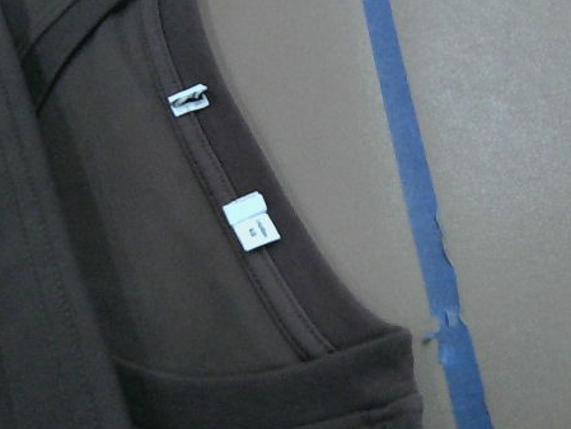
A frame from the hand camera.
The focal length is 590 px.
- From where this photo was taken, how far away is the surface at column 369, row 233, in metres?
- 0.188 metres
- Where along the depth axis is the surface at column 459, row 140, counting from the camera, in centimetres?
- 19.6 centimetres
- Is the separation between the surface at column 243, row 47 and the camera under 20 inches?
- yes
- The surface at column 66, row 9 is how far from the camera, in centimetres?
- 24.5 centimetres
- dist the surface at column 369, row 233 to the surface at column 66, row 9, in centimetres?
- 15.6 centimetres
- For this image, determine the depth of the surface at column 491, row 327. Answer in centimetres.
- 17.0 centimetres
